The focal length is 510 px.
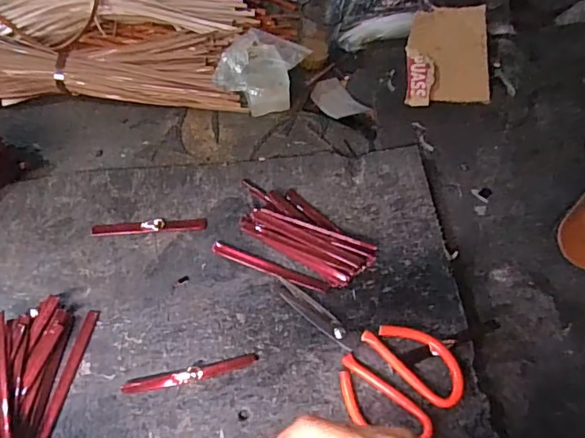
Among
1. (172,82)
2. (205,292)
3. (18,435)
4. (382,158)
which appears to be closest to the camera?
(18,435)

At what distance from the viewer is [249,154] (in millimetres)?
692

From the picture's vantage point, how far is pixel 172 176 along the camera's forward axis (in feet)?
2.167

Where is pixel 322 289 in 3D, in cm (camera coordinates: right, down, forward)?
(3.4, 8.1, 58.7)

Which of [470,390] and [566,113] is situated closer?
[470,390]

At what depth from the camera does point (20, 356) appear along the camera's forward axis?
1.703ft

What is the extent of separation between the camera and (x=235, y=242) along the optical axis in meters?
0.616

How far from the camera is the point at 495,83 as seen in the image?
770 mm

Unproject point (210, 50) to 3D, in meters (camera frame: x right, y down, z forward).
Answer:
(-0.128, -0.262, 0.781)

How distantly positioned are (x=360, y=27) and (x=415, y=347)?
0.501m

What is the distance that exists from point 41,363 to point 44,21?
550 mm

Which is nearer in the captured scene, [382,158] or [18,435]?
[18,435]

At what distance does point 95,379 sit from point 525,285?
0.505 m

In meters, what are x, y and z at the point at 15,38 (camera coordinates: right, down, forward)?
(-0.440, -0.288, 0.776)

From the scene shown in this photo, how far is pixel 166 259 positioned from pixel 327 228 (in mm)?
198

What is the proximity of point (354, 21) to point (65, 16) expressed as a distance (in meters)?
0.458

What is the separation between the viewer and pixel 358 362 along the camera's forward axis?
21.50 inches

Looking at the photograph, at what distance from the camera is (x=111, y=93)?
75.6 cm

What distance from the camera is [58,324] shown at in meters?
0.542

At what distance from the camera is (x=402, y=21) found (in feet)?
2.598

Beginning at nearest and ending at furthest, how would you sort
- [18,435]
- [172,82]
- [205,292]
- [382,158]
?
[18,435] → [205,292] → [382,158] → [172,82]

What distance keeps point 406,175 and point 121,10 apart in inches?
20.74

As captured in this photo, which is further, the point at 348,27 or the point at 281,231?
the point at 348,27
